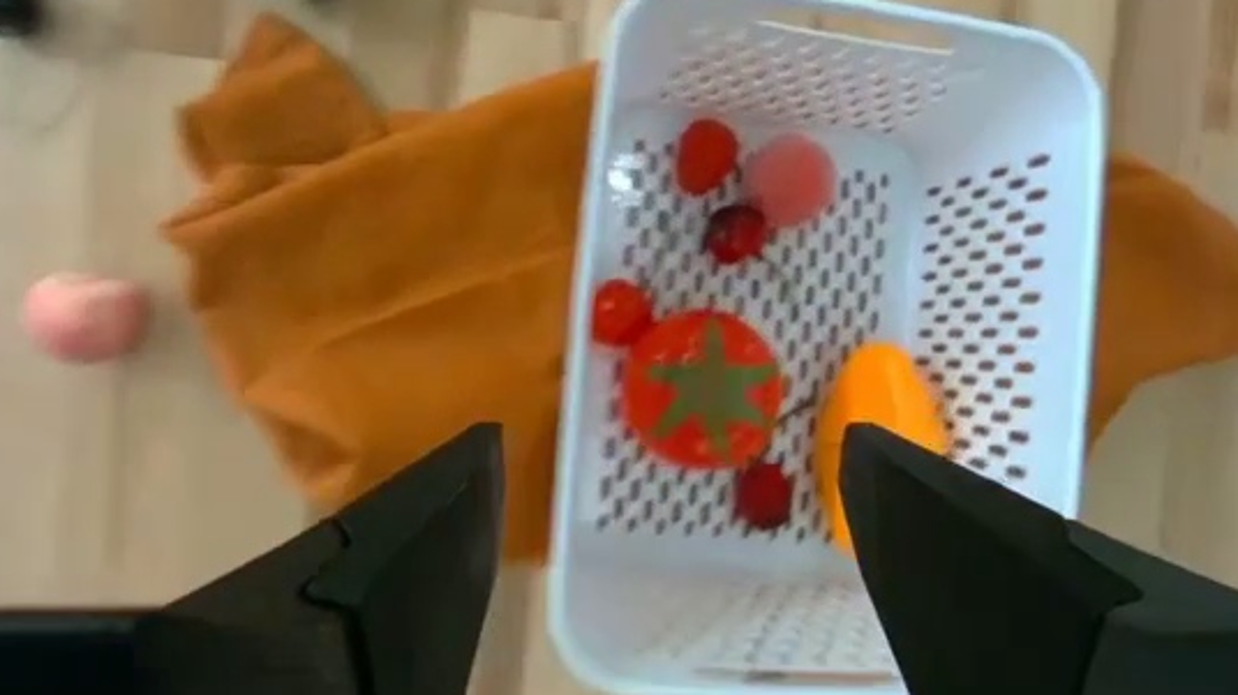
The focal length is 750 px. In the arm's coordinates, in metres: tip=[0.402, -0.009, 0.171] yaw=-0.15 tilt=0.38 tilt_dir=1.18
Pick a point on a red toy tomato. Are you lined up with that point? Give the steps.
Red toy tomato: at (703, 382)
Going straight down, the gripper lands at: (604, 394)
Gap right in the image: about 0.029 m
Gap up in the image: about 0.006 m
Image right, in the arm's axes = (cos(yaw), sin(yaw)) = (cos(-0.15), sin(-0.15)) = (0.989, -0.149)
Image up, in the arm's axes = (-sin(yaw), cos(yaw)) = (0.149, 0.989)
Move = gap right * image right + gap up * image up = 0.029 * (0.989, -0.149) + 0.006 * (0.149, 0.989) = (0.030, 0.002) m
Goal = tip + move = (0.402, -0.009) + (0.030, 0.002) = (0.432, -0.007) m
Length of the move = sqrt(0.030^2 + 0.002^2) = 0.030 m
Lined up (within 0.02 m)? 0.030 >= 0.02, so no
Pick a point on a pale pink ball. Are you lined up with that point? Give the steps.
Pale pink ball: at (84, 310)
Going straight down, the gripper lands at: (604, 394)
Gap right in the image: about -0.173 m
Gap up in the image: about 0.030 m
Image right, in the arm's axes = (cos(yaw), sin(yaw)) = (cos(-0.15), sin(-0.15)) = (0.989, -0.149)
Image up, in the arm's axes = (-sin(yaw), cos(yaw)) = (0.149, 0.989)
Move = gap right * image right + gap up * image up = -0.173 * (0.989, -0.149) + 0.030 * (0.149, 0.989) = (-0.167, 0.055) m
Goal = tip + move = (0.402, -0.009) + (-0.167, 0.055) = (0.235, 0.046) m
Length of the move = sqrt((-0.167)^2 + 0.055^2) = 0.176 m
Lined up (within 0.02 m)? 0.176 >= 0.02, so no
